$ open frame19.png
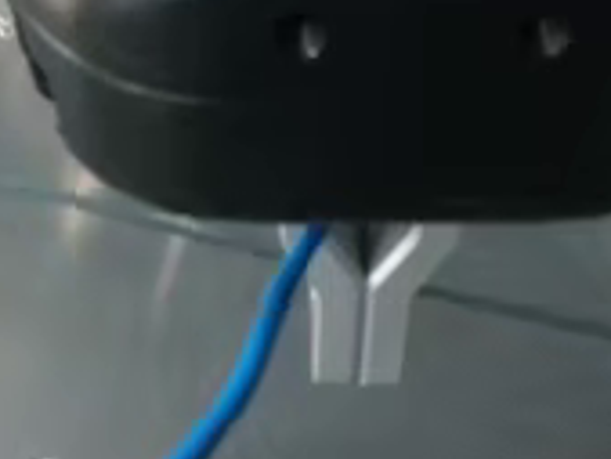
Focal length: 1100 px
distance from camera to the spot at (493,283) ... 9.8in.
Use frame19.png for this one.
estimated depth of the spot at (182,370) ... 7.9in.
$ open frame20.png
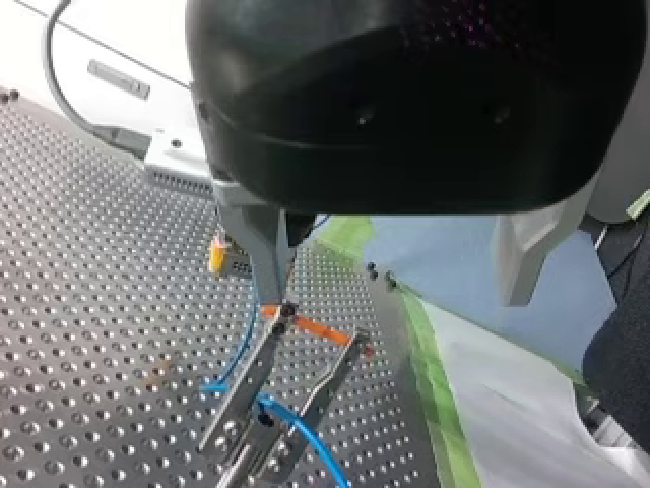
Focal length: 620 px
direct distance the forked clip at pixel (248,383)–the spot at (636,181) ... 49.4in.
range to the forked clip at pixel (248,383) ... 7.8in.
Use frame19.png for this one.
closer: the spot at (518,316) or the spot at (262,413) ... The spot at (262,413).
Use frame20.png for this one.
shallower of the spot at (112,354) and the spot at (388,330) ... The spot at (112,354).
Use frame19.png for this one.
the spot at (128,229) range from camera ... 8.8in.
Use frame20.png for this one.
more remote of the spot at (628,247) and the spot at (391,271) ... The spot at (628,247).
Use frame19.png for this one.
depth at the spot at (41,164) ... 9.1in.
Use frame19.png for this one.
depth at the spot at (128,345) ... 7.9in.
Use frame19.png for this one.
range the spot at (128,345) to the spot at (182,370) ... 0.4in.
